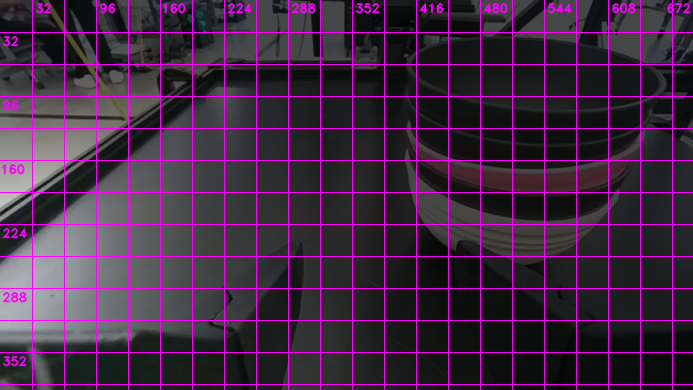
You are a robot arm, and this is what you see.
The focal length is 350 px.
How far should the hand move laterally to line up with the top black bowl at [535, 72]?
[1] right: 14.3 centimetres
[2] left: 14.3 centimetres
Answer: 1
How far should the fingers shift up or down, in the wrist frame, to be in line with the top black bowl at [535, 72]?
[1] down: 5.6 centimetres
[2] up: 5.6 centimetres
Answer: 2
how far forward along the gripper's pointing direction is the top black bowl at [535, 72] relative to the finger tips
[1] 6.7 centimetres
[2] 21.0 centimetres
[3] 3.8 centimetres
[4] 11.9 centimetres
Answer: 2
